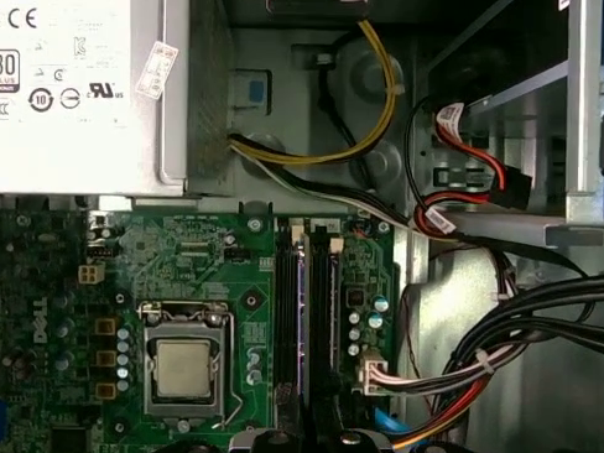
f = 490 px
the camera and pixel [370, 352] more than 56 centimetres apart?
Options: Yes | No
No
the camera and pixel [427, 284] more than 20 centimetres apart?
Options: No | Yes
Yes
the camera and pixel [214, 129] more than 10 centimetres apart?
Options: No | Yes
Yes
the camera and pixel [265, 55] more than 50 centimetres apart?
Options: Yes | No
No
the camera and pixel [552, 438] more than 50 centimetres apart?
Options: No | Yes
No
the camera and pixel [431, 261] more than 67 centimetres apart?
Options: No | Yes
No
What's the camera depth reading for pixel [540, 225]?
Options: 8.7 centimetres | 15.1 centimetres
15.1 centimetres
Length of the straight line joining pixel [370, 352] and pixel [540, 225]?
Options: 30.8 centimetres | 14.4 centimetres
14.4 centimetres
